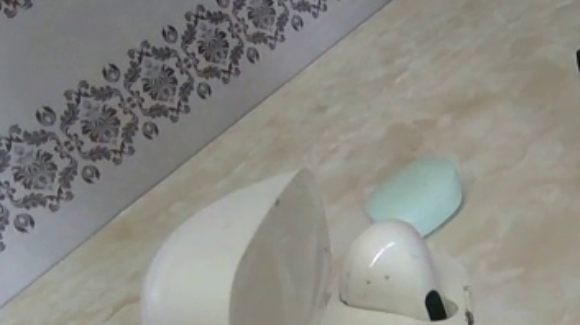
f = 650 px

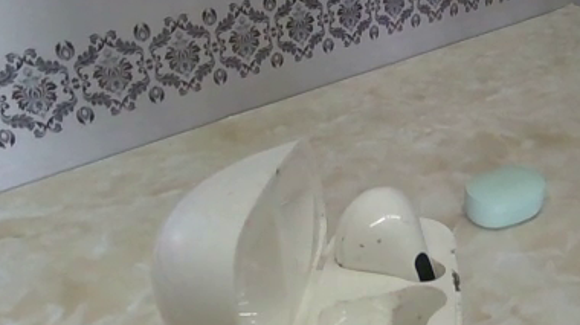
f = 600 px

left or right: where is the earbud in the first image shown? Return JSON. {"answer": "right"}
